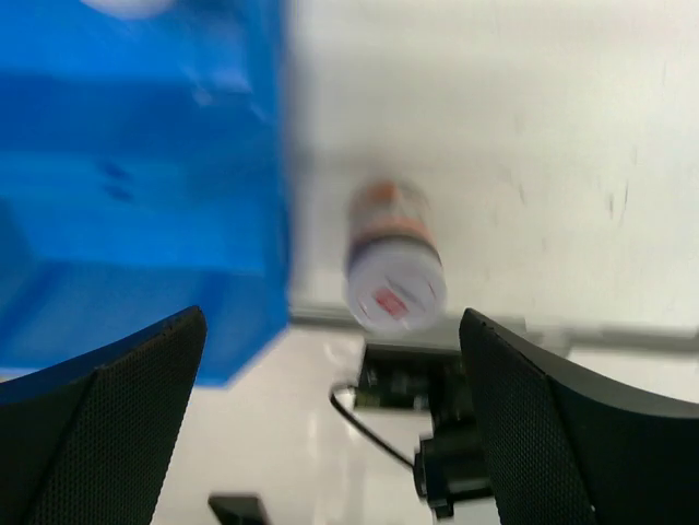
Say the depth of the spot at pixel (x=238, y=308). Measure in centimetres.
~33.5 cm.
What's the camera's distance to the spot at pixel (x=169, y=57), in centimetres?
~25.9 cm.
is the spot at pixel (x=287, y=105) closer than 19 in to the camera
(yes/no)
Yes.
